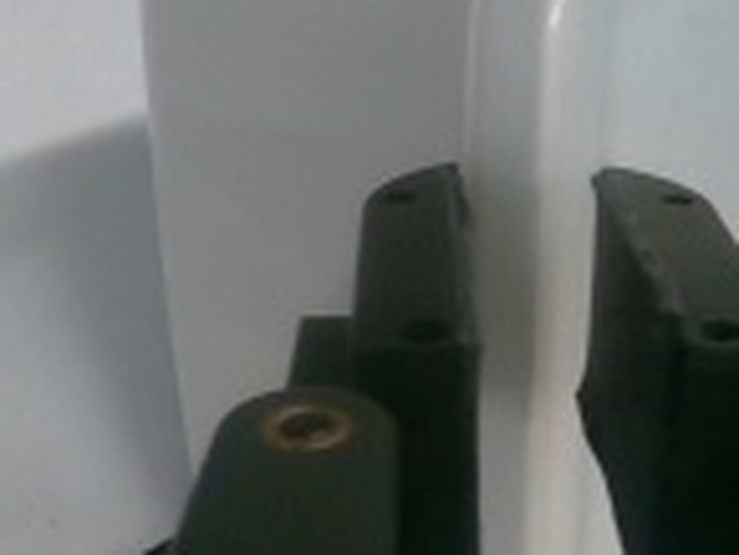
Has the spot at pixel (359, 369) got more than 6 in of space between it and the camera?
No.
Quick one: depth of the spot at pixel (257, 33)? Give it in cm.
About 14.7 cm.
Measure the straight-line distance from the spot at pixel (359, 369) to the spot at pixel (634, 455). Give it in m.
About 0.026 m.
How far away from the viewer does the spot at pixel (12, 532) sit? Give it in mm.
About 154 mm.
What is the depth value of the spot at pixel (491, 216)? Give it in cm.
About 11.8 cm.
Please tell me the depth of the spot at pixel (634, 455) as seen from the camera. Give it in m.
About 0.092 m.
